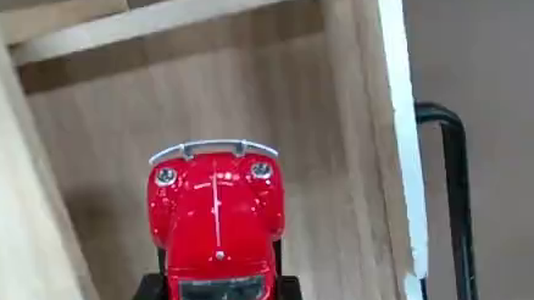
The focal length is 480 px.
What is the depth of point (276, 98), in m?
0.261
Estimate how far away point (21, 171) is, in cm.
17.1
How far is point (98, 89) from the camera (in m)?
0.244
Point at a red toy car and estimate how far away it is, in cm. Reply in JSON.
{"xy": [215, 190], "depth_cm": 15.3}
